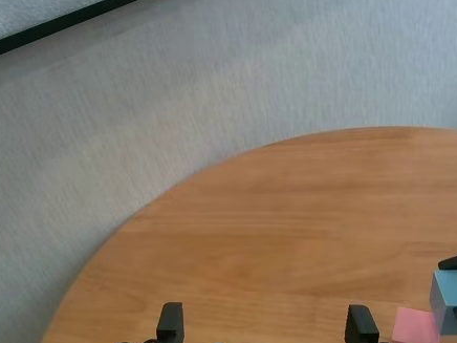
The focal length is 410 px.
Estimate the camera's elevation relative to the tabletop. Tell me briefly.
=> It's 293 mm up.
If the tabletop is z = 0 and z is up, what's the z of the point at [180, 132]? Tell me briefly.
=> It's 64 mm up.
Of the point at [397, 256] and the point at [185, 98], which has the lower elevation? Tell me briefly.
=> It's the point at [397, 256].
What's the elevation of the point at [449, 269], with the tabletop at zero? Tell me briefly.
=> It's 74 mm up.
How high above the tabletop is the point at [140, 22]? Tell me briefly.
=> Its height is 209 mm.
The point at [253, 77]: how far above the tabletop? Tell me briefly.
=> It's 78 mm up.
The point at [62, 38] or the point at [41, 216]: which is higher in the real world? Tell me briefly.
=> It's the point at [62, 38].
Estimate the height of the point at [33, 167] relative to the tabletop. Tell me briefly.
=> Its height is 121 mm.
